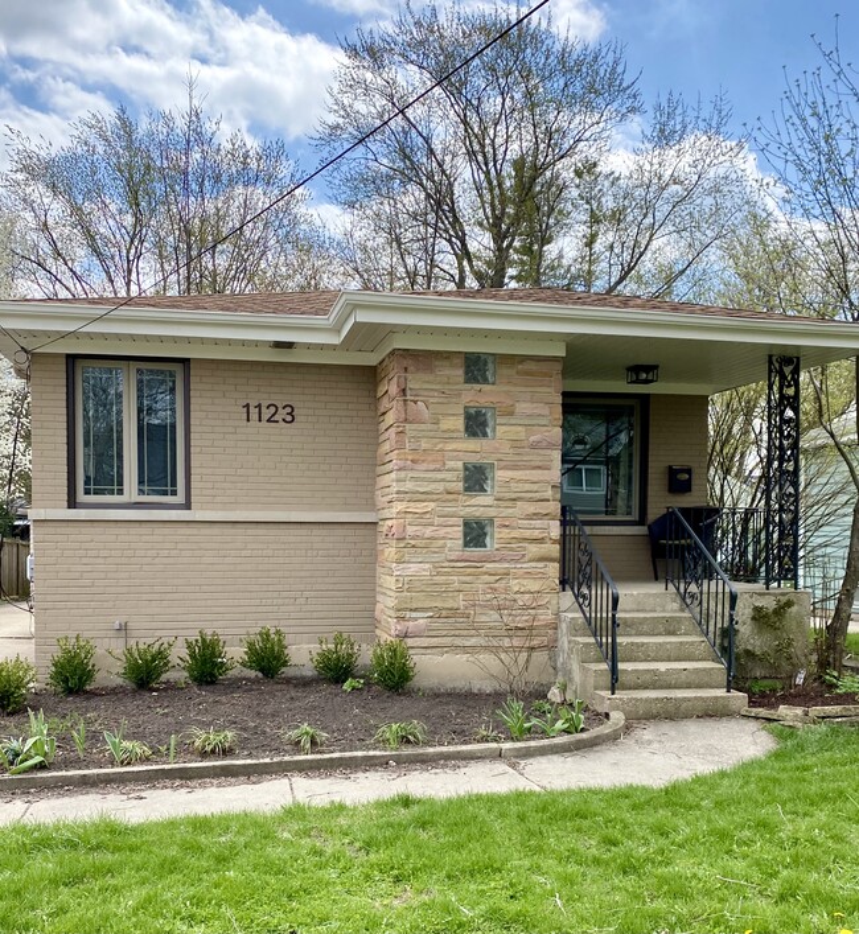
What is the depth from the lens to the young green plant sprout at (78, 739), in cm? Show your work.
Edge pixels: (82, 720), (82, 758)
Actual span across the line of sight ≈ 26.2 cm
Apparent span = 758 - 720 = 38 px
Focal length ≈ 750 px
Distance from the camera = focal length × actual span / apparent span = 750 × 26.2 / 38 = 517.1 cm
